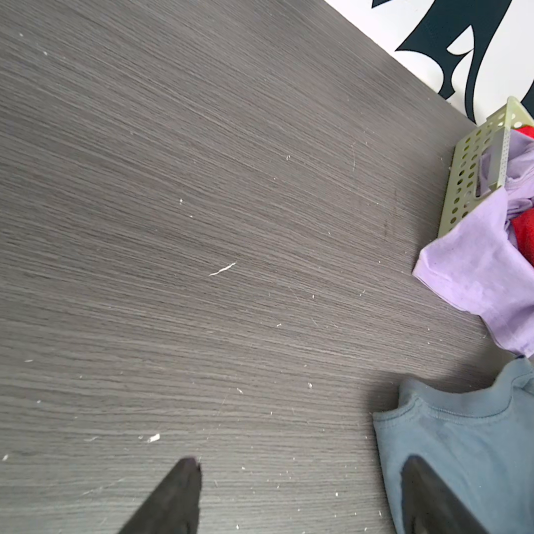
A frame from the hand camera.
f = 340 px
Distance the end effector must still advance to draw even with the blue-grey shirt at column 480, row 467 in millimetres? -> 169mm or so.
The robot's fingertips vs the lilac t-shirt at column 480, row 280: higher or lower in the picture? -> In the picture, the robot's fingertips appear lower than the lilac t-shirt at column 480, row 280.
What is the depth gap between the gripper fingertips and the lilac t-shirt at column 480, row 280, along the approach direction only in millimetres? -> 268mm ahead.
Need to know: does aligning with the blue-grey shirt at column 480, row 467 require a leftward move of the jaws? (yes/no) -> no
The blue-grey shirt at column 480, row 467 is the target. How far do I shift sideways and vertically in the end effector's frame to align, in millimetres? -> Shift 194mm to the right and 224mm down.
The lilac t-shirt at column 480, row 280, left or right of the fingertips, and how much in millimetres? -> Something like 206mm to the right.
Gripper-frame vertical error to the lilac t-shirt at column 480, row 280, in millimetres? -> It's 71mm down.
